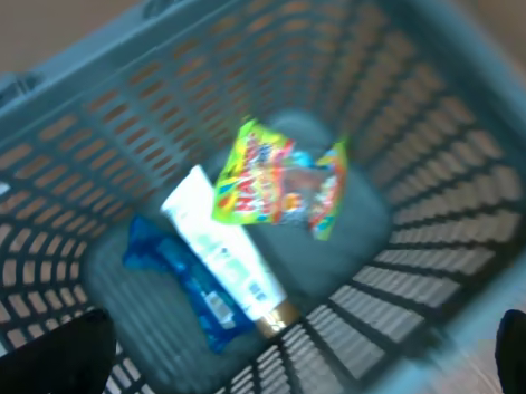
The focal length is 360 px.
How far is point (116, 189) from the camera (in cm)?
37.8
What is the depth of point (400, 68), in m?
0.308
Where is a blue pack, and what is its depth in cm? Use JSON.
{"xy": [183, 284], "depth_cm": 40.2}
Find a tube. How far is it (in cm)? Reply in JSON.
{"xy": [221, 251], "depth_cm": 41.6}
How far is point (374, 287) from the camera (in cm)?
36.8
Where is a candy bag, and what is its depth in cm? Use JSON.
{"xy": [276, 178], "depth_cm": 43.5}
